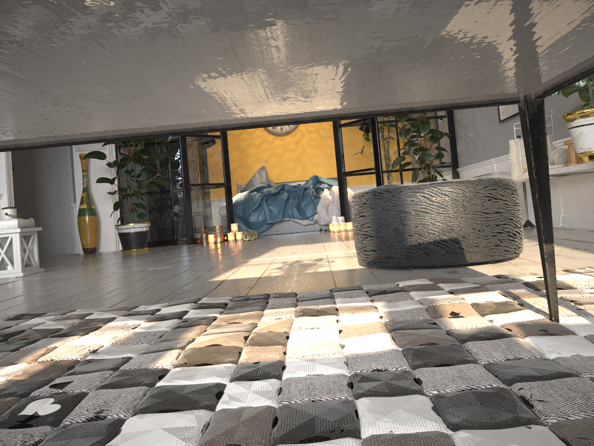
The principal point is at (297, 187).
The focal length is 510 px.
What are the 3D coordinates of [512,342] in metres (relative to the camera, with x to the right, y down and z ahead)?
(0.37, 0.26, 0.87)

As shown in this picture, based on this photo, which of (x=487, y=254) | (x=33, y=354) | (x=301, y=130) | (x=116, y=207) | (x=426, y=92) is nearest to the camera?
(x=426, y=92)

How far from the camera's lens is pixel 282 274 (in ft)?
7.54

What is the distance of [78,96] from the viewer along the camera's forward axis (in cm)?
70

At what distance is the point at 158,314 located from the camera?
143cm

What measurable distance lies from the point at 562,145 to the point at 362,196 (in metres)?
1.99

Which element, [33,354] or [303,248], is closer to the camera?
[33,354]

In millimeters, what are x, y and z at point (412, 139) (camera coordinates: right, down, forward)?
(1342, -561, 5982)

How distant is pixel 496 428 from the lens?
0.60m

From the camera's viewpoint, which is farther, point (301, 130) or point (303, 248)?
point (301, 130)

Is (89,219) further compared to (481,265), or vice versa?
(89,219)

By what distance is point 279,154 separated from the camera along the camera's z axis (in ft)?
28.5

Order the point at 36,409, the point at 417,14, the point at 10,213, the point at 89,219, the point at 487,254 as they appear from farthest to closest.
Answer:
the point at 89,219 → the point at 10,213 → the point at 487,254 → the point at 36,409 → the point at 417,14

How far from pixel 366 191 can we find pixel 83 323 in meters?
1.23

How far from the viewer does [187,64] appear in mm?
600

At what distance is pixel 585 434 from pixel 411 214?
1.49 metres

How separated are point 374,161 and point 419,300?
4.35m

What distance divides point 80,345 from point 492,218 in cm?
152

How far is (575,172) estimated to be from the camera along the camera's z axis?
3.06 metres

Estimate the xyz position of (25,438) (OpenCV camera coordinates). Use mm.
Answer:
(-350, 323, 662)

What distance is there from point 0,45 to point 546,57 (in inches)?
26.3

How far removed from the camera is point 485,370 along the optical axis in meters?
0.76

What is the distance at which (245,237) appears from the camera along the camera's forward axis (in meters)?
5.49
